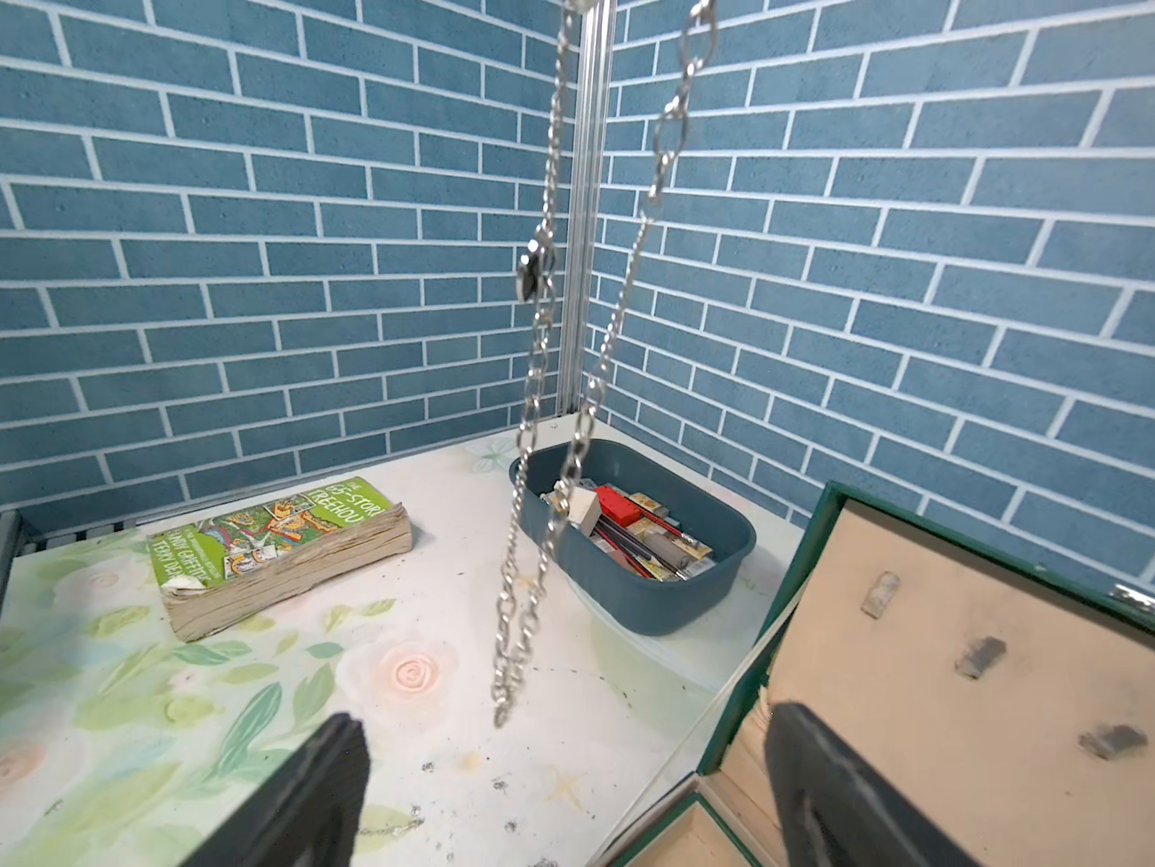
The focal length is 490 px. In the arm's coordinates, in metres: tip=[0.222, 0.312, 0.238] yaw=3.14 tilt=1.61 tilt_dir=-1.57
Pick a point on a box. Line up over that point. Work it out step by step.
Box: at (974, 717)
Spot straight below the gripper: below the image
Gap right in the image ≈ 0.189 m
Gap up in the image ≈ 0.083 m
Image right, in the arm's axes = (cos(yaw), sin(yaw)) = (cos(3.14), sin(3.14)) = (-1.000, 0.002)
Image up, in the arm's axes = (-sin(yaw), cos(yaw)) = (-0.002, -1.000)
Move = gap right * image right + gap up * image up = 0.189 * (-1.000, 0.002) + 0.083 * (-0.002, -1.000) = (-0.189, -0.083) m
Target = tip + move = (0.222, 0.312) + (-0.189, -0.083) = (0.033, 0.229) m
Distance to move = sqrt((-0.189)^2 + (-0.083)^2) = 0.206 m
Lined up already (within 0.02 m)? 0.206 >= 0.02, so no
